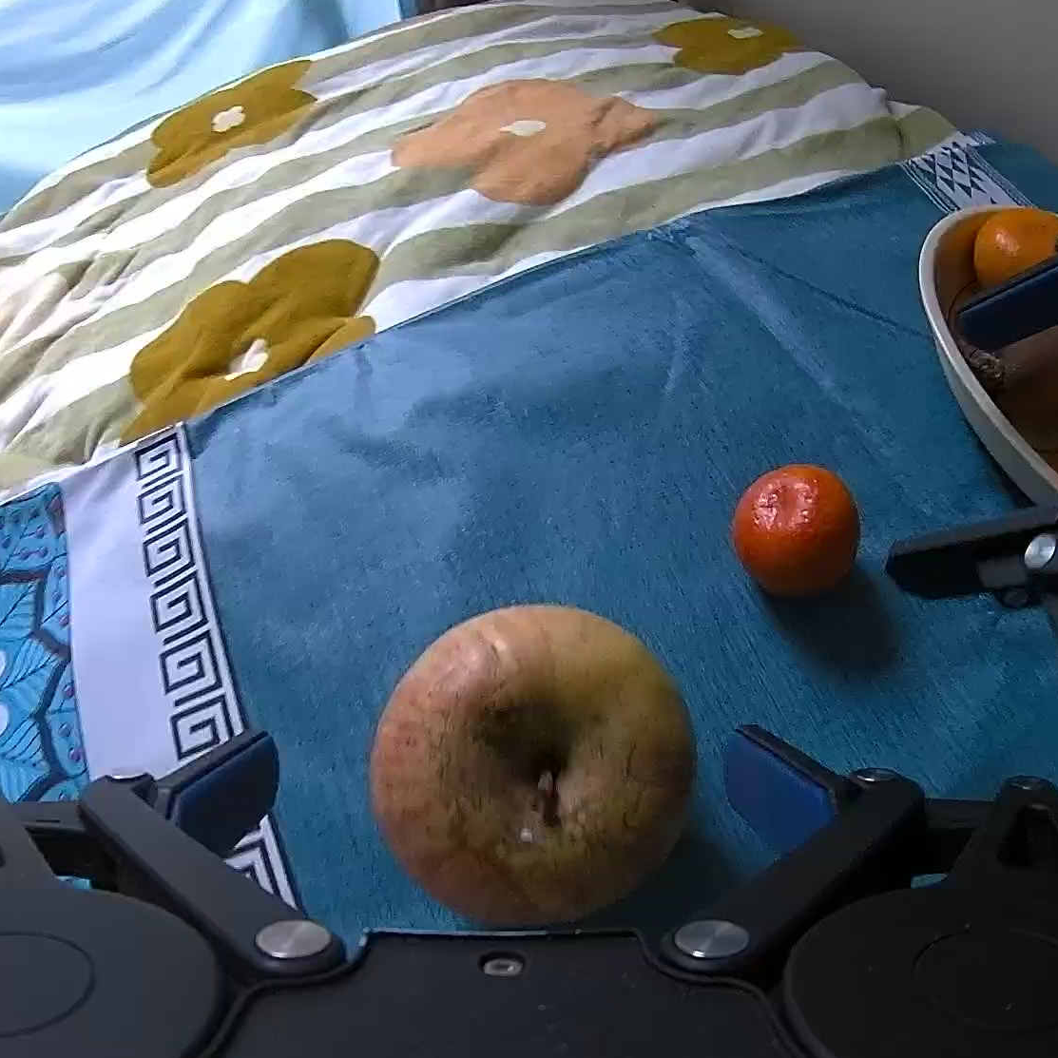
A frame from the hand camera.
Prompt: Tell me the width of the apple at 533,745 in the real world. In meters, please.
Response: Roughly 0.069 m

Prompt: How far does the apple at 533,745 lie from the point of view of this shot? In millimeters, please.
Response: Roughly 139 mm

